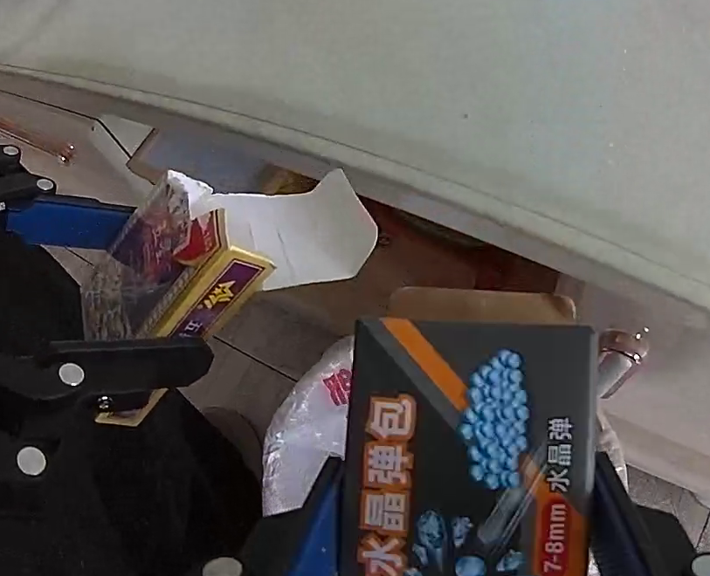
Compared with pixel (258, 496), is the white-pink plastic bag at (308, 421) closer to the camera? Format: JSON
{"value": true}
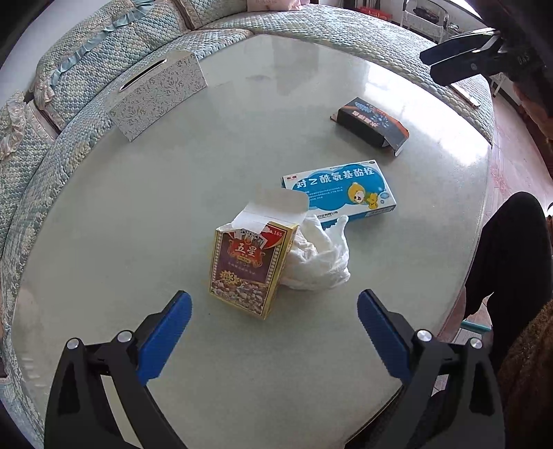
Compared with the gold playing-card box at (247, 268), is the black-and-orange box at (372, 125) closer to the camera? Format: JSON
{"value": false}
